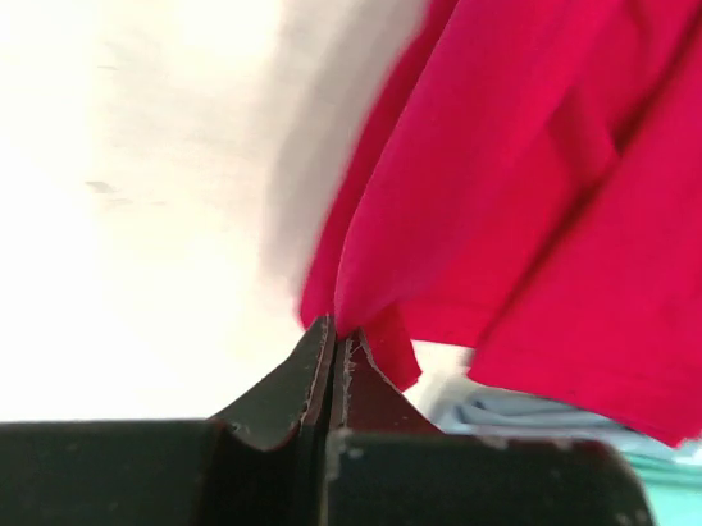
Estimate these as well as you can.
(1) Camera distance of the spot at x=539, y=44?
Solution: 0.163 m.
(2) Camera distance of the cloth at x=525, y=155?
Solution: 0.187 m.
(3) Camera distance of the spot at x=556, y=390?
Solution: 0.229 m.
